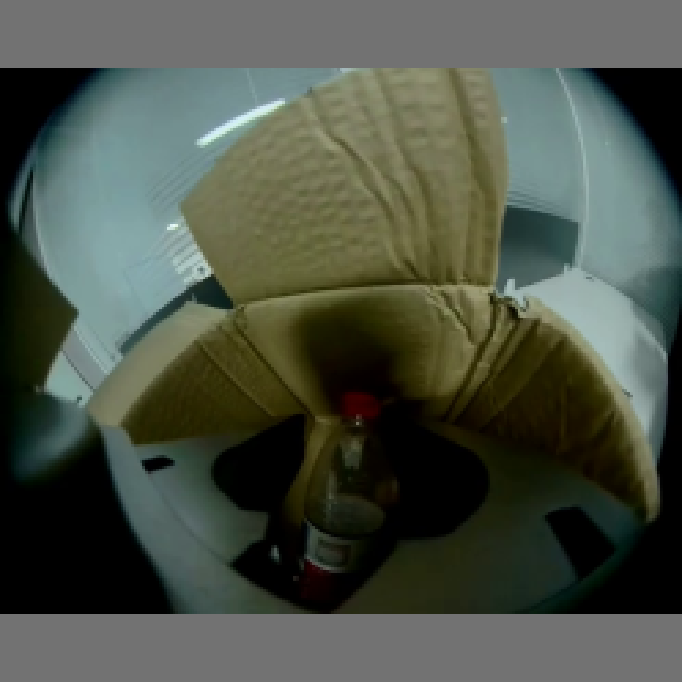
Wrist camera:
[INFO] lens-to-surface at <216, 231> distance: 73 mm
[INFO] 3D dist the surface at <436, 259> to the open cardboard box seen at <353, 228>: 38 mm
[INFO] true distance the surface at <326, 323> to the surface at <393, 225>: 66 mm
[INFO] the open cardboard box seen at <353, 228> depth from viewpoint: 61 mm
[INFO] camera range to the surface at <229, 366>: 117 mm
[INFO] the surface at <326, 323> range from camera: 101 mm
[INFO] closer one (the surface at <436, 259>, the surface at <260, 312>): the surface at <436, 259>
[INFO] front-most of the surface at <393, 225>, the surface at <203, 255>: the surface at <393, 225>
